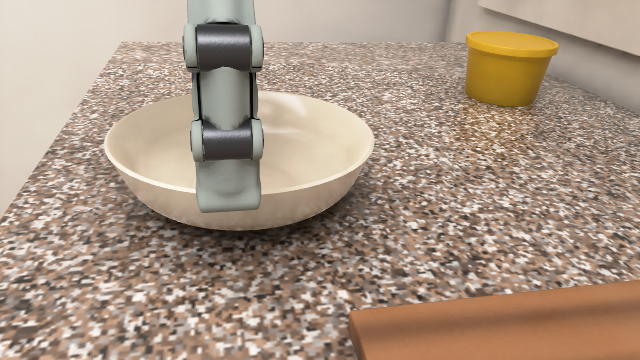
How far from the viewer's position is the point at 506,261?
296mm

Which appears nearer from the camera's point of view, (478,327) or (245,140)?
(245,140)

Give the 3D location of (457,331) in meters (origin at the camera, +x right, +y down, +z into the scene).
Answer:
(0.064, 0.071, 0.223)

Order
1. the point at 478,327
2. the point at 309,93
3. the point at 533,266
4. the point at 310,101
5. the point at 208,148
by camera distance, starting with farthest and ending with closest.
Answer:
the point at 309,93 → the point at 310,101 → the point at 533,266 → the point at 478,327 → the point at 208,148

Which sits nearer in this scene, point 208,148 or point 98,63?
point 208,148

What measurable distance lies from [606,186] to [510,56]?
7.86 inches

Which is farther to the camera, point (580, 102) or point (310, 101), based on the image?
point (580, 102)

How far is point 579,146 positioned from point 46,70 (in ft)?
2.925

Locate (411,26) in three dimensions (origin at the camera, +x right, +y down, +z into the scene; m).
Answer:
(0.191, -0.320, 0.999)

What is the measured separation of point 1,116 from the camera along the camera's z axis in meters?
0.915

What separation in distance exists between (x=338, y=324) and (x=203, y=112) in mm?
135

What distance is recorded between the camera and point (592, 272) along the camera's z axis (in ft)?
0.953

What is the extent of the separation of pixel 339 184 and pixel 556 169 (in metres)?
0.236

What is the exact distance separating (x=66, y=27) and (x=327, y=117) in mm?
704

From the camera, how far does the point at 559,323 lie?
0.231m

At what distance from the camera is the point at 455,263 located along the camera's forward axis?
29.2cm

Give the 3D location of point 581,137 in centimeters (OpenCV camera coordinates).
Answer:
(26.7, -4.3, 48.8)

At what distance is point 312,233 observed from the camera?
1.028ft

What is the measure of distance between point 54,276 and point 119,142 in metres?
0.098

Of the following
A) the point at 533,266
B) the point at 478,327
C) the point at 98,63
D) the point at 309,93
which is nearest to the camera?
the point at 478,327

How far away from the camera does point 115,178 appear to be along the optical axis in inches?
14.43

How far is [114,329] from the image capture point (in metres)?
0.233

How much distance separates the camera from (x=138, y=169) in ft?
1.091
